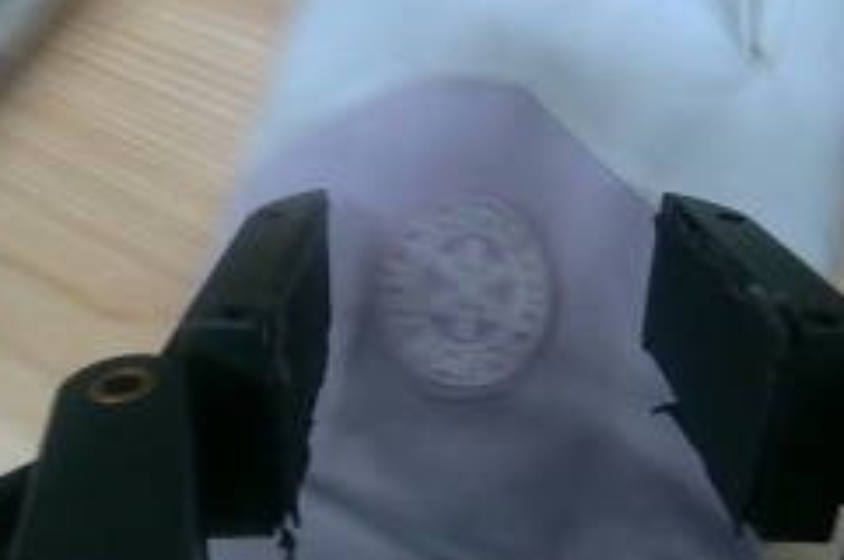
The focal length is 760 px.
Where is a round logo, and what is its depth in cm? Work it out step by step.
Position in the image: (464, 278)
Endpoints: (401, 359), (528, 233)
Span in the image = √((528 − 401)² + (359 − 233)²) = 179 px
Physical span ≈ 3.2 cm
Depth = focal length × physical span ÷ span in the image = 760 × 3.2 ÷ 179 = 13.6 cm
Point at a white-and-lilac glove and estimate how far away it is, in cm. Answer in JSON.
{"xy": [583, 36], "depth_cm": 15.7}
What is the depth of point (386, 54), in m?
0.163
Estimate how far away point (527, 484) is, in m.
0.112
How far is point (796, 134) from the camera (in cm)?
13.9
